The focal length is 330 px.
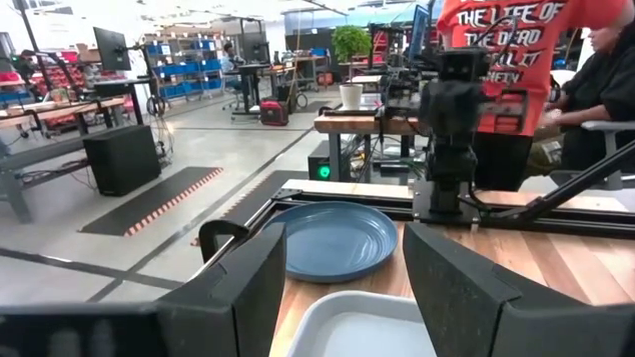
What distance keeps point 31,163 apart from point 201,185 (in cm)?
133.2

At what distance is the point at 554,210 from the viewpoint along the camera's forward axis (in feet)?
2.055

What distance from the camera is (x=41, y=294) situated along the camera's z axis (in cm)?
177.7

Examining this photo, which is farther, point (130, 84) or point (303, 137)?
point (303, 137)

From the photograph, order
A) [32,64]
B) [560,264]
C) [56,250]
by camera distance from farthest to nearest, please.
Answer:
[32,64]
[56,250]
[560,264]

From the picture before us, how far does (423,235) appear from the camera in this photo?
9.3 cm

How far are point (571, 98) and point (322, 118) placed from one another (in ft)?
3.696

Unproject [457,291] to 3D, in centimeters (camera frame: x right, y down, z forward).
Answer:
(3.2, 2.6, 7.3)

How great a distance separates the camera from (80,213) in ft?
8.849

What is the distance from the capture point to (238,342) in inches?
2.36

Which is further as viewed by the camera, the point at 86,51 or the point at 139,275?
the point at 86,51

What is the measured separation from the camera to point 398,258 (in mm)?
553

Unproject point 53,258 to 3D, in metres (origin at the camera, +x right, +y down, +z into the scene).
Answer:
(-1.728, 0.525, 2.105)

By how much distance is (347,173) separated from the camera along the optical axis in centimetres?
215.3

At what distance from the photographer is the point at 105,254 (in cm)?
211.1

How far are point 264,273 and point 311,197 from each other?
69.6cm

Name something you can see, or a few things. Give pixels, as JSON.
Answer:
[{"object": "orange shirt", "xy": [518, 59]}]

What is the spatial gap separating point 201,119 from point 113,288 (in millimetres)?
4285
